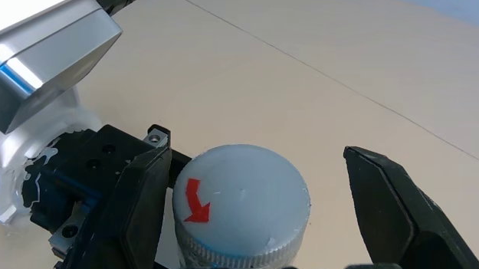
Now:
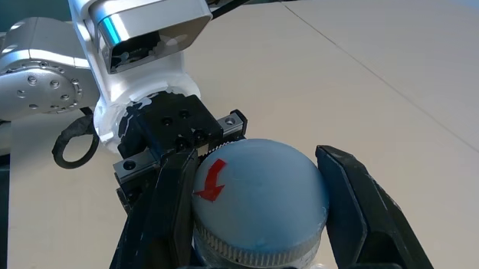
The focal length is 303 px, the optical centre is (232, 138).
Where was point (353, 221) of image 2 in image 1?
on the gripper
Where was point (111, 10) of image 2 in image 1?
moved
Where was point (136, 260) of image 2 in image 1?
on the gripper
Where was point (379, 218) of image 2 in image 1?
on the gripper
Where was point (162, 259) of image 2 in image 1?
on the gripper
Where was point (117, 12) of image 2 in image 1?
moved
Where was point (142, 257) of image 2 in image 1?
on the gripper
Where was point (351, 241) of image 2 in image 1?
on the gripper
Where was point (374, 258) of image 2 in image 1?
on the gripper
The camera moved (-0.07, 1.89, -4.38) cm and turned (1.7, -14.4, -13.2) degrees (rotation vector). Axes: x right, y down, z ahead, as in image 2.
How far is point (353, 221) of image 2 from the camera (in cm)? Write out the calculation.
Same point in image 1: it moves with the camera, so can't triangulate
Depth ≈ 8.5 cm
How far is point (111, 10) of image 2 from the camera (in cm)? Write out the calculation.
Same point in image 1: it moved, so can't triangulate
Depth ≈ 11.7 cm
